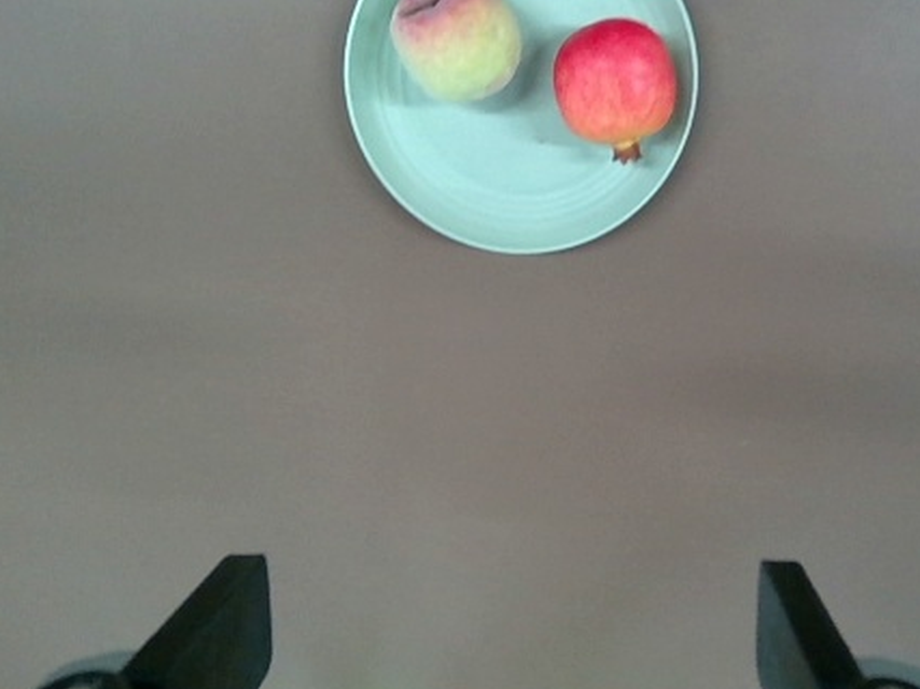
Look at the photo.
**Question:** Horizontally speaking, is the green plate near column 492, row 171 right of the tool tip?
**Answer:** no

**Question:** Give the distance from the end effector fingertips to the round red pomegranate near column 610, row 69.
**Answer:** Straight-line range from the fingertips to the round red pomegranate near column 610, row 69: 14.5 inches.

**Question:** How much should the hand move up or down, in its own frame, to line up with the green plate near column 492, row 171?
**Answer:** In the wrist camera image, the vertical offset of the green plate near column 492, row 171 from the gripper's pointing line is 3.3 inches up.

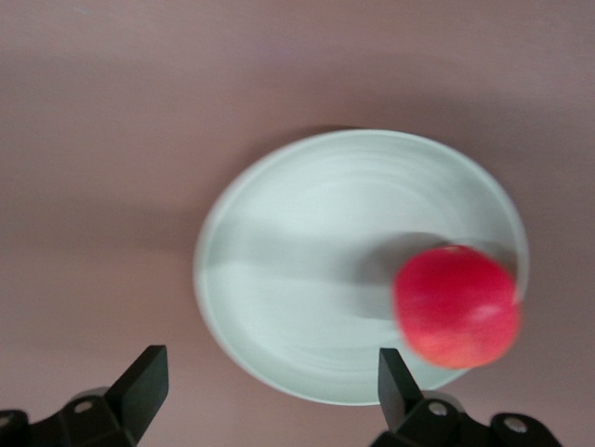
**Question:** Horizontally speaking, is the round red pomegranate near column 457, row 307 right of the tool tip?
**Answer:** yes

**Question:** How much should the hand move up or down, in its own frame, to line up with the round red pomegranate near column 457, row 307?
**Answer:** In the wrist camera image, the vertical offset of the round red pomegranate near column 457, row 307 from the gripper's pointing line is 0.3 inches up.

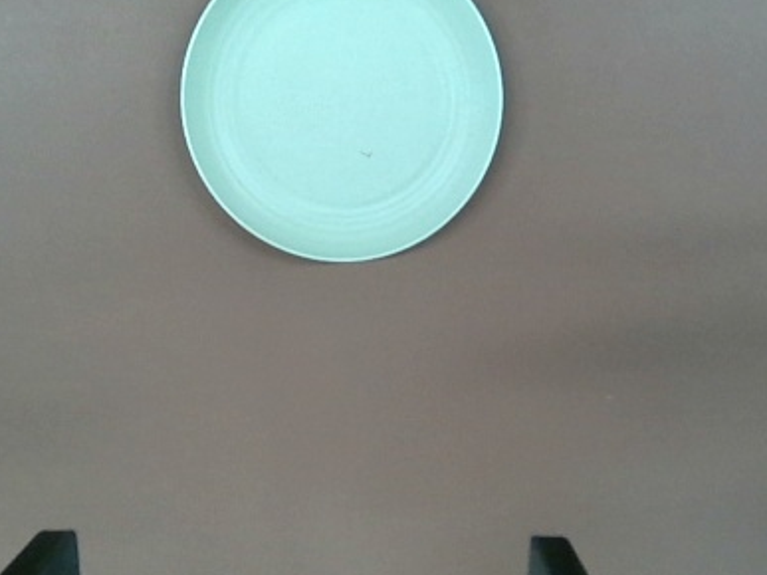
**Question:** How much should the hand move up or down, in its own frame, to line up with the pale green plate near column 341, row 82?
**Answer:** In the wrist camera image, the vertical offset of the pale green plate near column 341, row 82 from the gripper's pointing line is 6.0 inches up.

